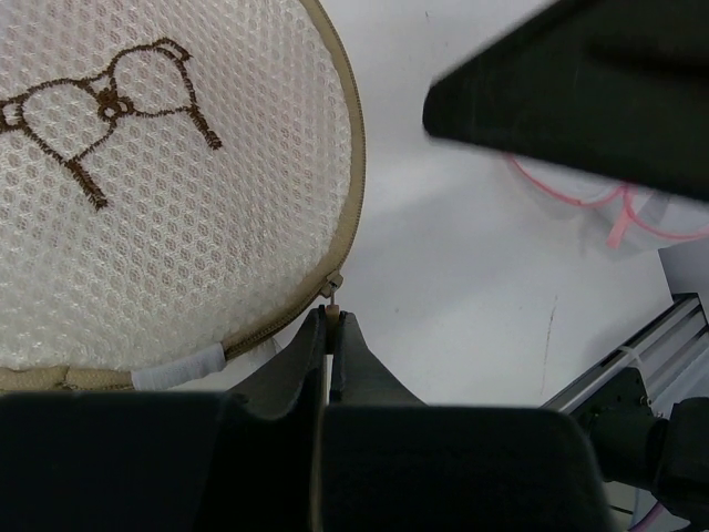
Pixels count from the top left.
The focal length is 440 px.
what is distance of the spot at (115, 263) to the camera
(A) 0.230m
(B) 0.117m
B
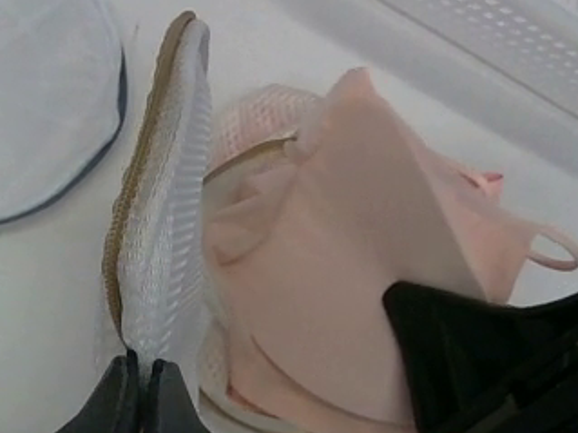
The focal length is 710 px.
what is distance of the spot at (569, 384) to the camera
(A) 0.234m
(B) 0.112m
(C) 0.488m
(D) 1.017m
A
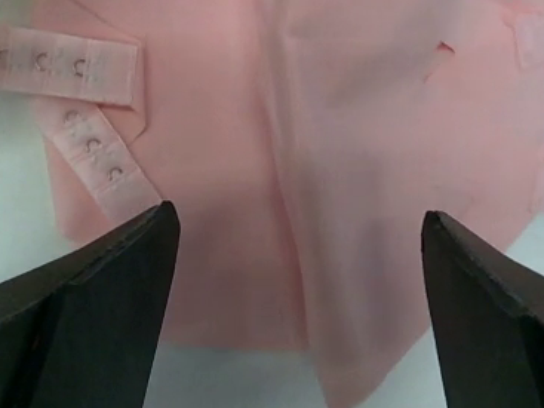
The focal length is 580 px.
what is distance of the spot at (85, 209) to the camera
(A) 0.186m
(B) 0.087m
A
